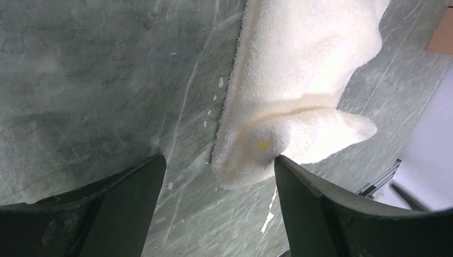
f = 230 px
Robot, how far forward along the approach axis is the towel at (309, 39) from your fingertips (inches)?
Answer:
About 2.8 inches.
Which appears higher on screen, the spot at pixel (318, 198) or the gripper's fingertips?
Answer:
The gripper's fingertips are higher in the image.
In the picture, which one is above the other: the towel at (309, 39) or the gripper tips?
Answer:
The towel at (309, 39) appears above the gripper tips in the picture.
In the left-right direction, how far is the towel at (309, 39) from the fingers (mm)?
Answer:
Around 64 millimetres right.
